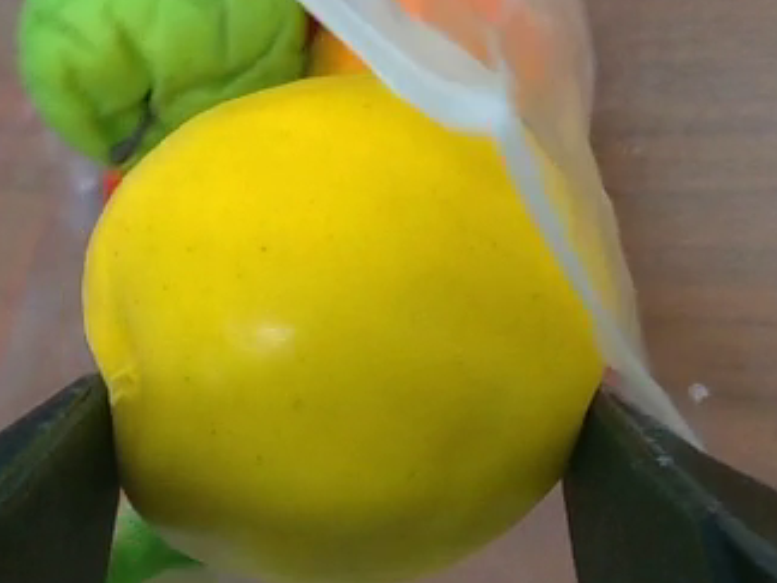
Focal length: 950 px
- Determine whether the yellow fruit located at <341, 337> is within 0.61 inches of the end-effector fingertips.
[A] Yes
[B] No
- [B]
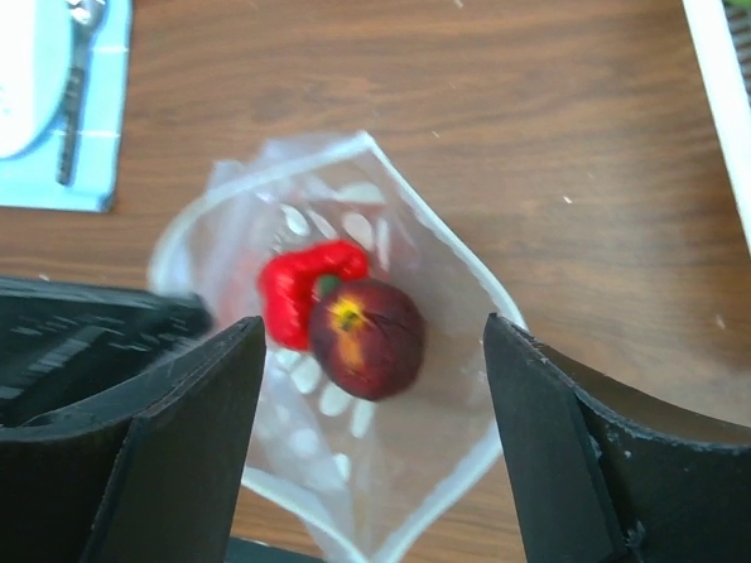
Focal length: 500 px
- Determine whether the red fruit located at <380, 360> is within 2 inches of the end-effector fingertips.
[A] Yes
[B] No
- [B]
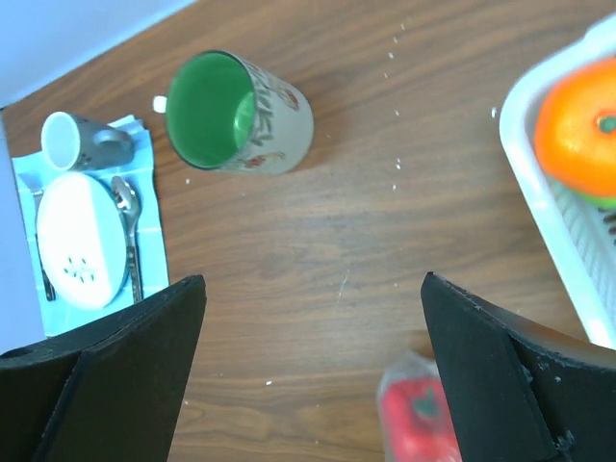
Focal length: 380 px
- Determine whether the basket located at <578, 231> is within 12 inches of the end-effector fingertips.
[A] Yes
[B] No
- [A]
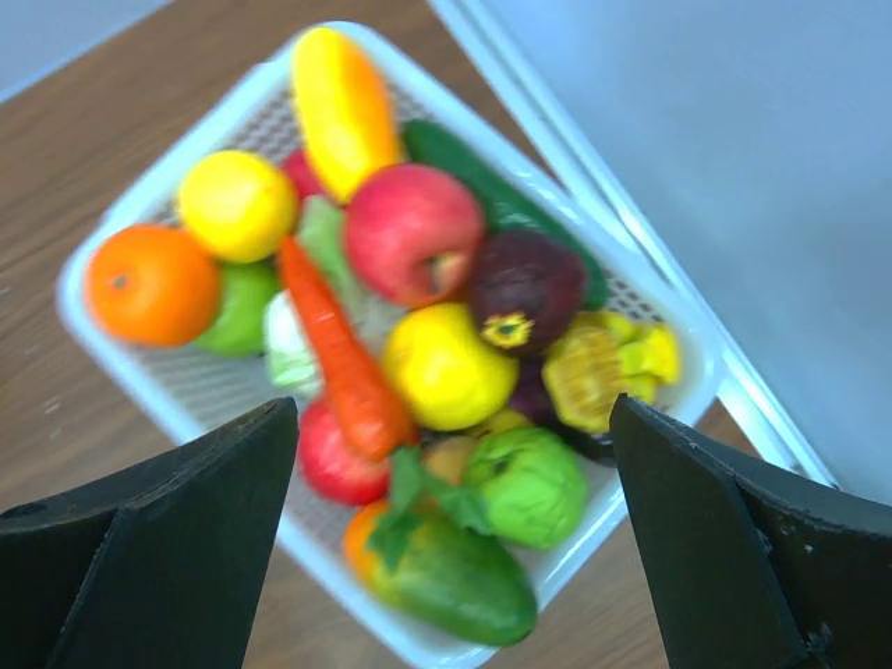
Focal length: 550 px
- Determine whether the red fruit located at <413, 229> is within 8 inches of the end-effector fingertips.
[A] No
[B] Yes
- [B]
